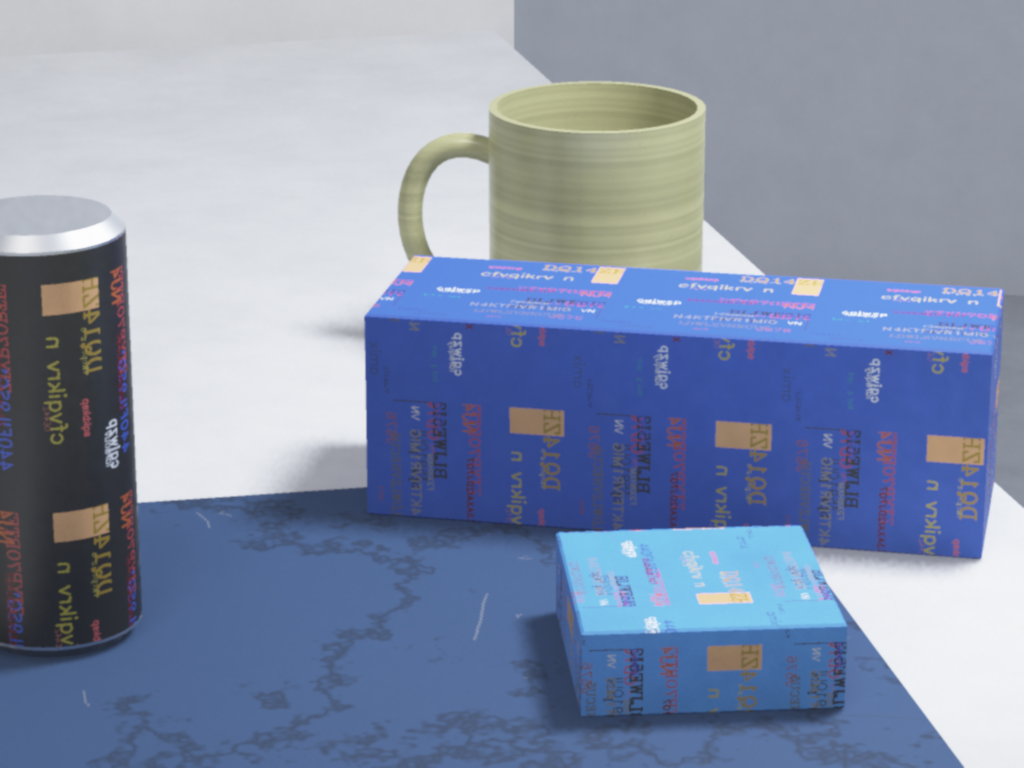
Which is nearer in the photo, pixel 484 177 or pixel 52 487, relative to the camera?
pixel 52 487

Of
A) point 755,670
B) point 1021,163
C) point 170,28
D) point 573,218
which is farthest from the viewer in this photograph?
point 1021,163

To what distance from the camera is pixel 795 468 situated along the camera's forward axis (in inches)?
40.58

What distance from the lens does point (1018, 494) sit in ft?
10.374

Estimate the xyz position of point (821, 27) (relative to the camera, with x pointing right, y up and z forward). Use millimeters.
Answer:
(372, 428, 3746)

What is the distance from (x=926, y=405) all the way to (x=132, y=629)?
0.266 metres

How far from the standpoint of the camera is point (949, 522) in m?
1.026

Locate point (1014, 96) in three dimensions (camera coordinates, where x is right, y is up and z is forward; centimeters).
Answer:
(60.1, 34.4, 373.1)

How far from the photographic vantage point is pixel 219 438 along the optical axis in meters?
1.141

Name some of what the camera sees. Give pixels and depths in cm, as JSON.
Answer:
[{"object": "box", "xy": [698, 621], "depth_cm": 91.1}]

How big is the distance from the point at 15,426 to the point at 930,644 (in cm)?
28.7

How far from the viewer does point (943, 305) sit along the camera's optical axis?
3.454 feet

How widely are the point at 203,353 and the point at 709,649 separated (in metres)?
0.384

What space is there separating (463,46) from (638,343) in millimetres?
754

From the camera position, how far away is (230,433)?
1146mm

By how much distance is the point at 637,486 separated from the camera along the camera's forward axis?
1044 mm

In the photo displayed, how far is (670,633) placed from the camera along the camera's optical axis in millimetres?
905

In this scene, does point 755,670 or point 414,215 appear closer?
point 755,670
